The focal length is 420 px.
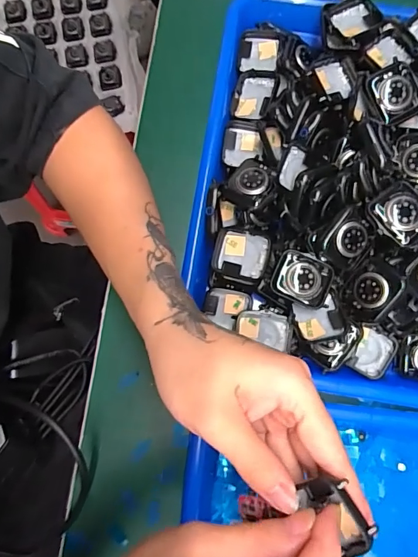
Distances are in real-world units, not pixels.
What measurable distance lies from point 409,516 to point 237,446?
0.598 feet

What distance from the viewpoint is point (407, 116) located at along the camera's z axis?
1.028ft

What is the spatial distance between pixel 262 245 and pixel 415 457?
19.5cm

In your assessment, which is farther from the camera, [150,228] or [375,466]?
[375,466]

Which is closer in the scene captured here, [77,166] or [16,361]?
[77,166]

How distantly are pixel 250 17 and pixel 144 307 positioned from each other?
284 mm

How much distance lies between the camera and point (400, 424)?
30.1 centimetres

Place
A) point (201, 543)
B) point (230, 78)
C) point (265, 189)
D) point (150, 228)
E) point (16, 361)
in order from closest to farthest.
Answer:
1. point (201, 543)
2. point (150, 228)
3. point (265, 189)
4. point (230, 78)
5. point (16, 361)

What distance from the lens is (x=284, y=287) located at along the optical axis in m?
0.30

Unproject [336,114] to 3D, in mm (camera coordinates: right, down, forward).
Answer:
(101, -131, 330)

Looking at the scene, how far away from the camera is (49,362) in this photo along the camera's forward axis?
0.45 m

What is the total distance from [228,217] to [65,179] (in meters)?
0.13

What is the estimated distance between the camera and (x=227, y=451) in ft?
0.71

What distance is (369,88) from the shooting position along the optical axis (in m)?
0.31

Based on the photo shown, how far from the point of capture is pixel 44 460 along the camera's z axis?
0.41 m

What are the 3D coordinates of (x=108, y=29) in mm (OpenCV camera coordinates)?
(-176, -438, 725)

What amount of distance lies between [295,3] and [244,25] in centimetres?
5.1

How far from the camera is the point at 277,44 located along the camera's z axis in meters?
0.36

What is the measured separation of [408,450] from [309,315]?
12.5cm

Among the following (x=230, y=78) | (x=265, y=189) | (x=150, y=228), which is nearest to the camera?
(x=150, y=228)

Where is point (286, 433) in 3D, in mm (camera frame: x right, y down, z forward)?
(45, 89, 243)

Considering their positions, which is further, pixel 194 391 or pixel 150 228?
pixel 150 228

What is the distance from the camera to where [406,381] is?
32.0 centimetres
